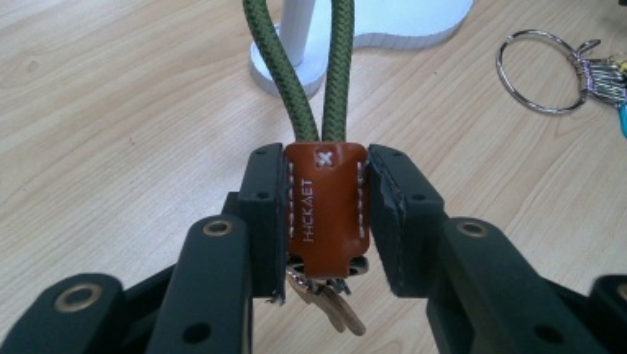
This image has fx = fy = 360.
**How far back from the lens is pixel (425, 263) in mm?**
82 millimeters

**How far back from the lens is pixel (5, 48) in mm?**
240 millimeters

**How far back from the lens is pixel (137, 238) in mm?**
212 millimeters

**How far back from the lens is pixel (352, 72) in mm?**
287 millimeters

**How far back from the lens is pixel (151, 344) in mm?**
49 millimeters

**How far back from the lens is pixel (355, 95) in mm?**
279 millimeters

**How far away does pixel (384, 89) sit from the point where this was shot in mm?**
288 millimeters

